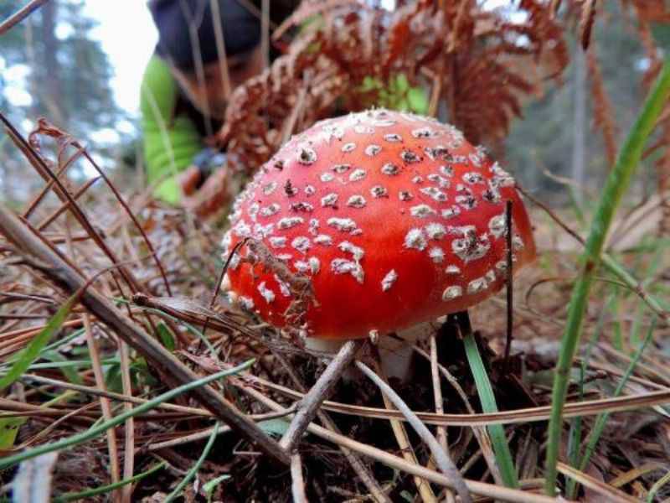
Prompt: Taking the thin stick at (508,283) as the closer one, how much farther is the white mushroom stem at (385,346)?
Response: 1.1 inches

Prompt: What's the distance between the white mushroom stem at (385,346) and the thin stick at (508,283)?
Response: 2.0 inches

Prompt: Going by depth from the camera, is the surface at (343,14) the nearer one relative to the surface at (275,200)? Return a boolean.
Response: false

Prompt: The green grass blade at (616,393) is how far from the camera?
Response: 7.0 inches

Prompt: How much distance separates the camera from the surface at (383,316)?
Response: 7.1 inches

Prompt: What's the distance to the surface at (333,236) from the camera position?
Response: 7.3 inches

